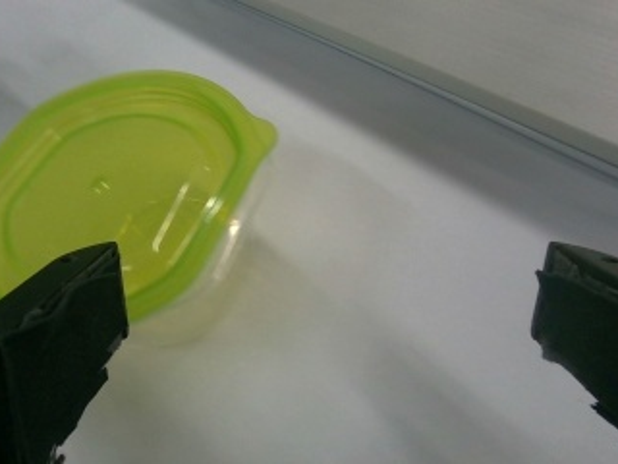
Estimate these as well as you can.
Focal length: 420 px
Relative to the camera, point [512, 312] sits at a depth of one hundred fifty-six millimetres.
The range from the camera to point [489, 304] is one hundred fifty-nine millimetres.
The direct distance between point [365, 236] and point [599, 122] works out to one hundred five millimetres.
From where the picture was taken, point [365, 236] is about one hundred eighty-one millimetres away.
